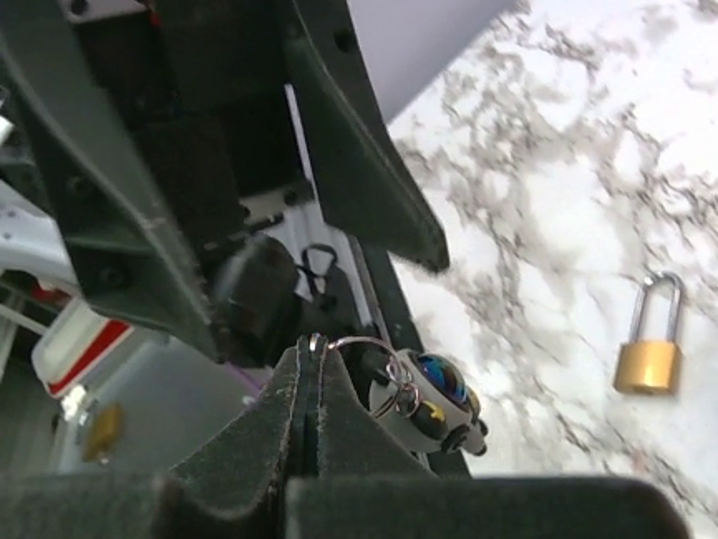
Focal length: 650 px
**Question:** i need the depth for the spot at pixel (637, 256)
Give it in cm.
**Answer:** 39.4 cm.

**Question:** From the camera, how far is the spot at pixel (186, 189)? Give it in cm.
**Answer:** Around 21.3 cm.

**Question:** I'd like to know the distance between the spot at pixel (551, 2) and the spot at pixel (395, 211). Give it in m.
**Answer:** Looks like 0.506 m.

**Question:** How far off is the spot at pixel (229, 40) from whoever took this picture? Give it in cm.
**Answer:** Its depth is about 20.5 cm.

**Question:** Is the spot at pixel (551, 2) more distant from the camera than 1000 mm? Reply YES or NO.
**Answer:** NO.

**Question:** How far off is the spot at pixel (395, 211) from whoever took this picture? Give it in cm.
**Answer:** About 18.6 cm.

